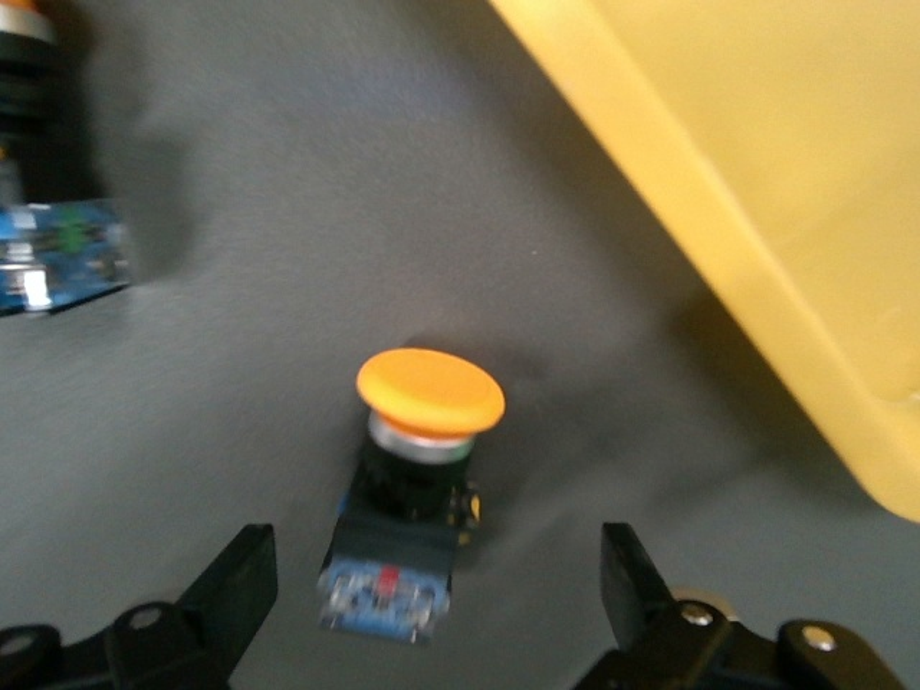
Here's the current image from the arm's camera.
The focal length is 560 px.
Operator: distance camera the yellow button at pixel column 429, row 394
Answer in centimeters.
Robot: roughly 14.4 centimeters
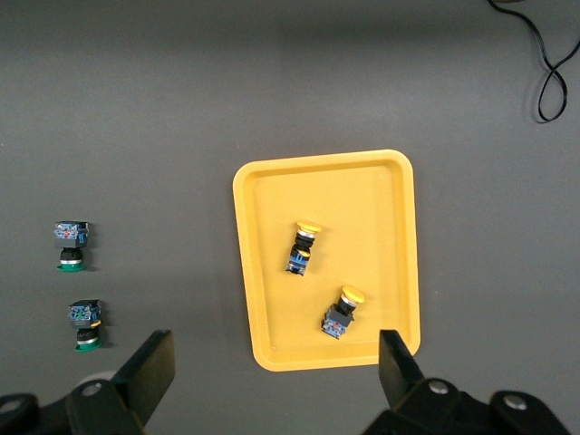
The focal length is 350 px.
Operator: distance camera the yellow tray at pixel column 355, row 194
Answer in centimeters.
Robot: roughly 54.5 centimeters
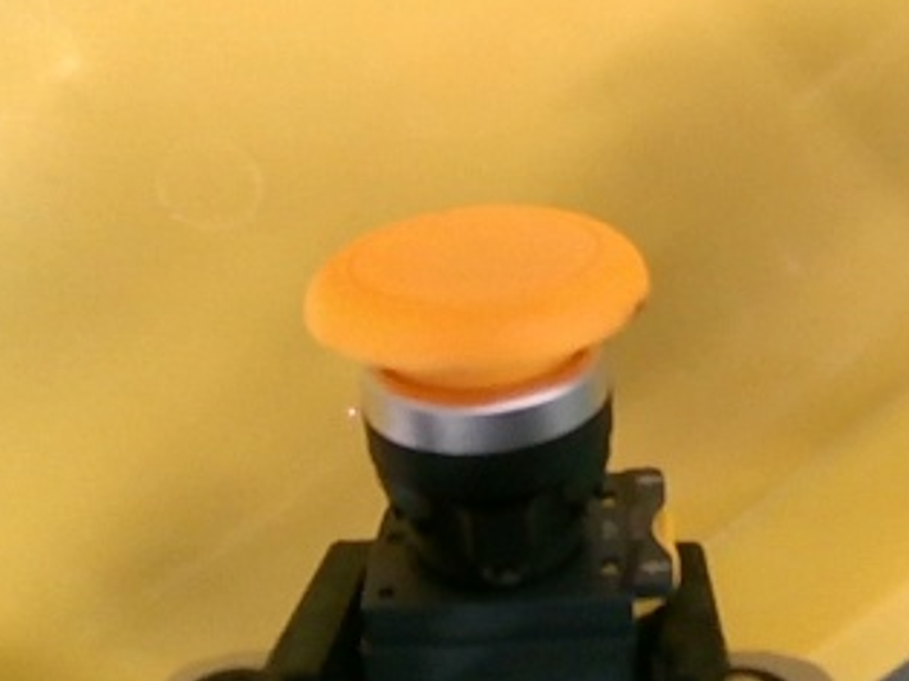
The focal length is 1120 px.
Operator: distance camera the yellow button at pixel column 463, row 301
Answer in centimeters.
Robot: roughly 12.8 centimeters
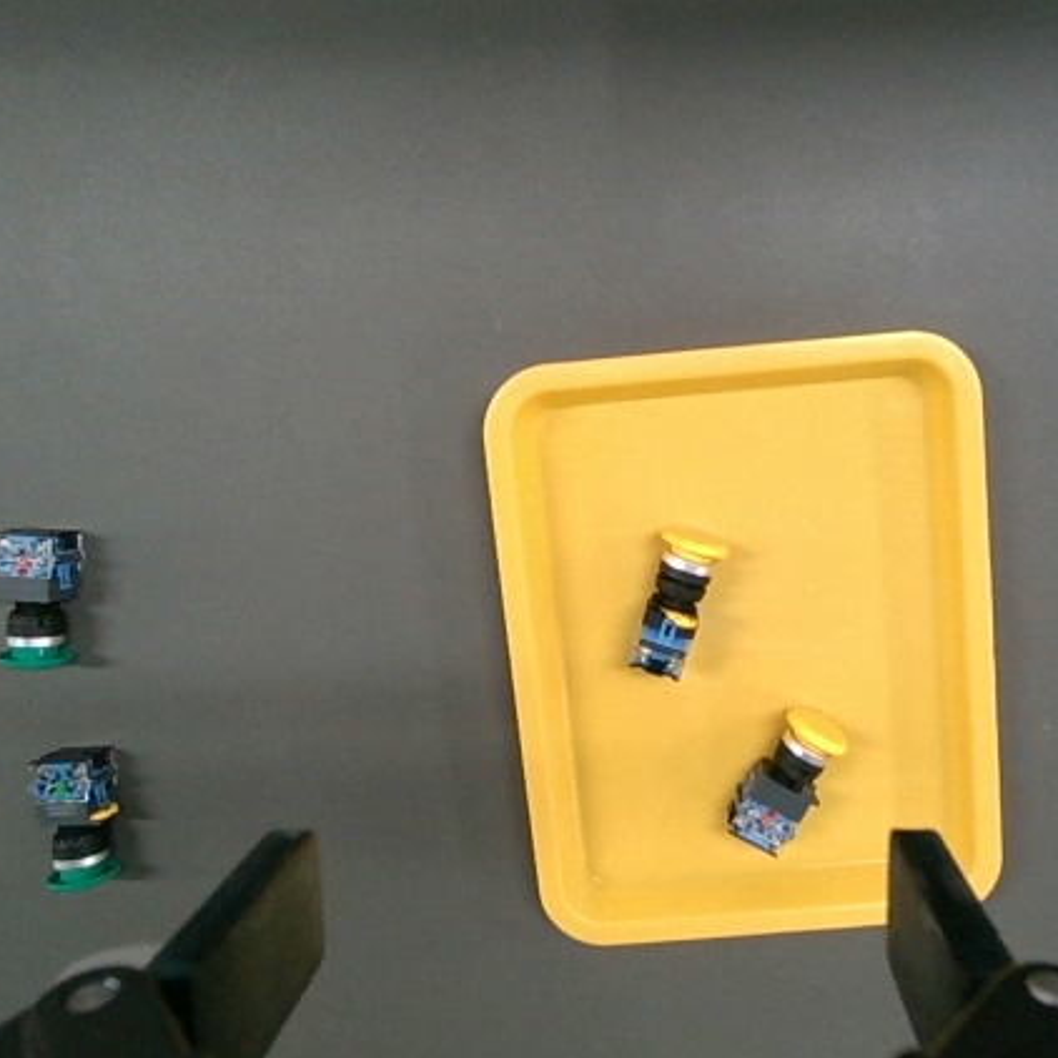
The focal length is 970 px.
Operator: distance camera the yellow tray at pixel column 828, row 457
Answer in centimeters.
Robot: roughly 54.5 centimeters
